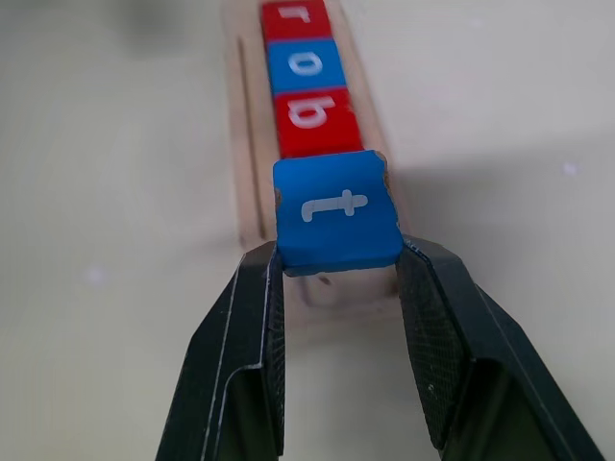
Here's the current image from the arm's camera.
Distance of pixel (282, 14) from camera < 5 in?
no
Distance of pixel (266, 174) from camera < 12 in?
yes
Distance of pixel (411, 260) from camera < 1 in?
no
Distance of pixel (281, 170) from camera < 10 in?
yes
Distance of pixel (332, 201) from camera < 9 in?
yes
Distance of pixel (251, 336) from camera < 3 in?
yes
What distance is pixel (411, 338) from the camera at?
3.3 in
